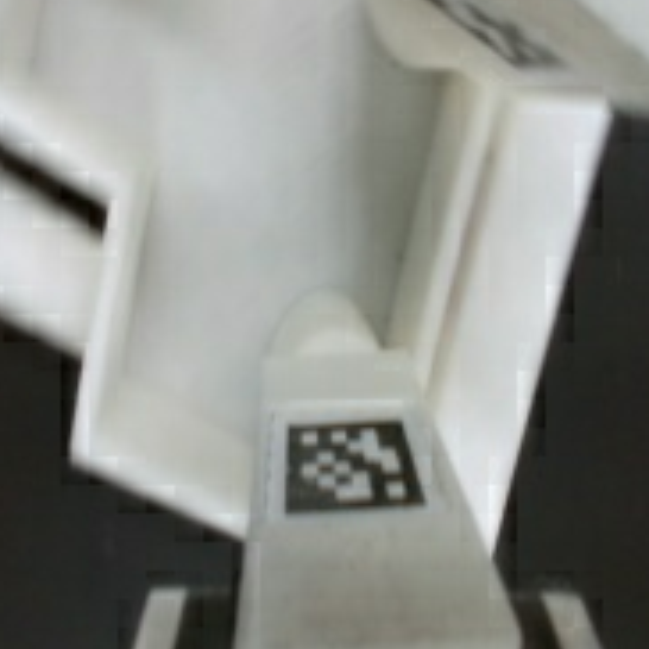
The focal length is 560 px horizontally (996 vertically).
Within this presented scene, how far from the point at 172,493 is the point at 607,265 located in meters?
0.12

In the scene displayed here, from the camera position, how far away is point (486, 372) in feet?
0.41

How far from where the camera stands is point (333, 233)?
14.7 cm

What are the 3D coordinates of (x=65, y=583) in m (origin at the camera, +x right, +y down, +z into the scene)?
(-0.070, 0.040, 0.153)

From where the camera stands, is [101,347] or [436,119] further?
[436,119]

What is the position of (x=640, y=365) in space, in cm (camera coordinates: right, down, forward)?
(9.1, 0.7, 16.3)

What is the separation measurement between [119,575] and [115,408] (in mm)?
38

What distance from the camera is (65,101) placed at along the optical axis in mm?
132

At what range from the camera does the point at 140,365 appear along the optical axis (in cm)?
14.5

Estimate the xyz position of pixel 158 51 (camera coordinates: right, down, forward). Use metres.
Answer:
(-0.040, -0.037, 0.136)

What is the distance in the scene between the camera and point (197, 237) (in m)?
0.14

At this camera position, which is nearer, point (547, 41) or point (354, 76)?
point (547, 41)

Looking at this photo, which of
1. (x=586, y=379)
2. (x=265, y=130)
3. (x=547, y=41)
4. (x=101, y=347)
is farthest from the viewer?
(x=586, y=379)

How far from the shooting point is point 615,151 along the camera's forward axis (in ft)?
0.50

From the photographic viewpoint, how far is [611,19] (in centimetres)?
5.8

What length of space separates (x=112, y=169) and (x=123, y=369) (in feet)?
0.13

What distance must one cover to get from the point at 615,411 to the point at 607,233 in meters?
0.03

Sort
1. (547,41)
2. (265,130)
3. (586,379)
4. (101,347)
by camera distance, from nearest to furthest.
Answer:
(547,41) < (101,347) < (265,130) < (586,379)

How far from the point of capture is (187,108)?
139mm

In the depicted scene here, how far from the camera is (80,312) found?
4.92 inches

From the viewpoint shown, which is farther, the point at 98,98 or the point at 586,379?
the point at 586,379
